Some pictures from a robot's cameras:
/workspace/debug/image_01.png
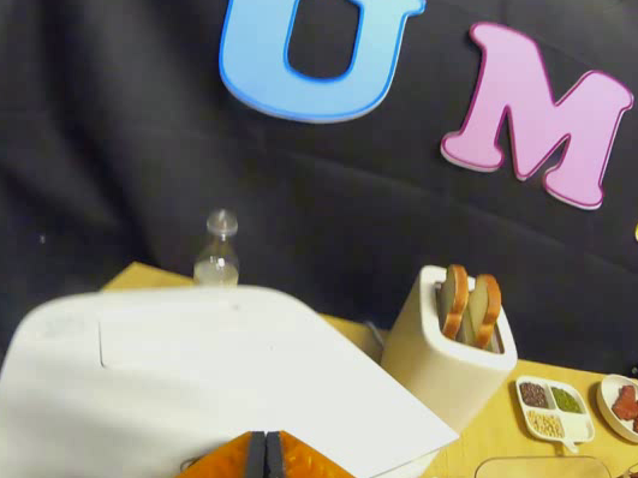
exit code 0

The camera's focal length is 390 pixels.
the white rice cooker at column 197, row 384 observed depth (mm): 196
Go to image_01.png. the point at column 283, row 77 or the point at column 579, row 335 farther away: point at column 579, row 335
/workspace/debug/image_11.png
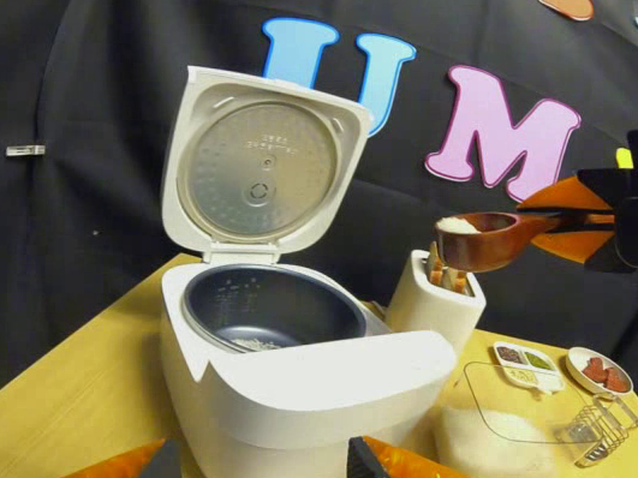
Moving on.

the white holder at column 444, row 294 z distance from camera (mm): 534
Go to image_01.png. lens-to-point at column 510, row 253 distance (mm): 577
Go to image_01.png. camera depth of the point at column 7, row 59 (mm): 459
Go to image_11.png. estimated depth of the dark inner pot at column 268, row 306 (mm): 512
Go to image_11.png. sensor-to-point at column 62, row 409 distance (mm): 314
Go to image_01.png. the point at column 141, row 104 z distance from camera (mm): 532
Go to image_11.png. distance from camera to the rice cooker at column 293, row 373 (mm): 240
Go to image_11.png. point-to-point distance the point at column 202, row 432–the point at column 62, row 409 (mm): 199
